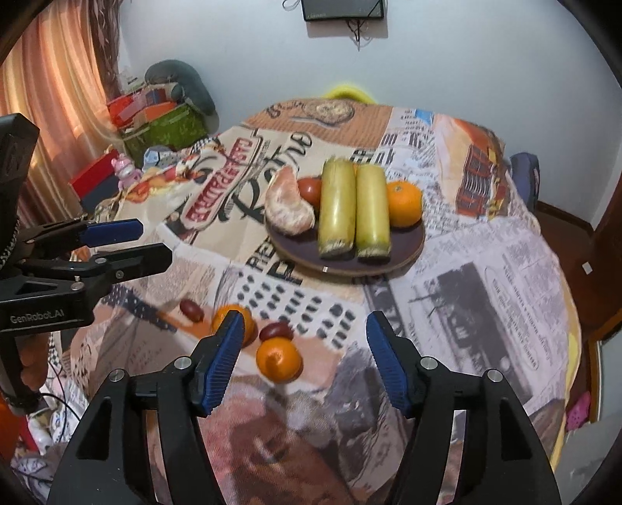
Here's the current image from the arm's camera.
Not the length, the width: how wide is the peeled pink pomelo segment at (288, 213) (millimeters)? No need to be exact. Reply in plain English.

The peeled pink pomelo segment at (288, 213) is roughly 45 millimetres across.

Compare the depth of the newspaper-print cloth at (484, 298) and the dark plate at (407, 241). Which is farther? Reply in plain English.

Measured from the camera, the farther of the newspaper-print cloth at (484, 298) and the dark plate at (407, 241) is the dark plate.

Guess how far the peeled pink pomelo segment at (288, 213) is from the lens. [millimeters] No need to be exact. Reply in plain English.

As far as I can tell, the peeled pink pomelo segment at (288, 213) is 256 millimetres from the camera.

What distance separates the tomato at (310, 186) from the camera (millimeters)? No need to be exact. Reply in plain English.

In camera coordinates, the tomato at (310, 186) has a depth of 274 millimetres.

